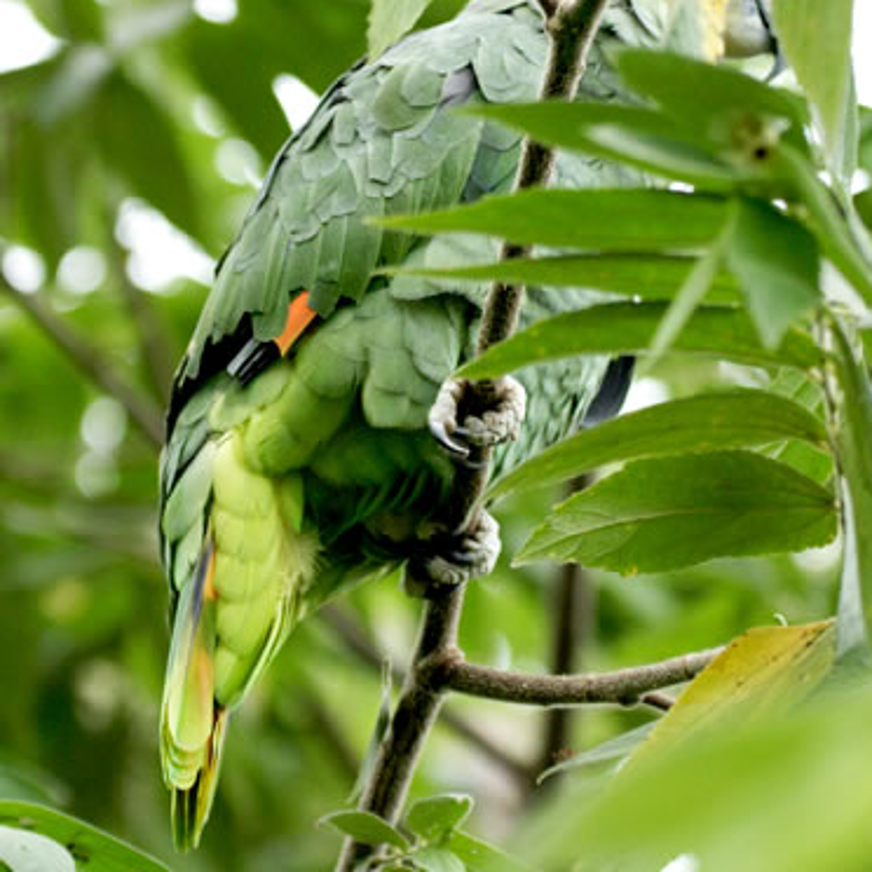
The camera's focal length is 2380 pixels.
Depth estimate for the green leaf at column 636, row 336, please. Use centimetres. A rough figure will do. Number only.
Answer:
66
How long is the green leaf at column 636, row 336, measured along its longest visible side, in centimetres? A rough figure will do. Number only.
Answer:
10
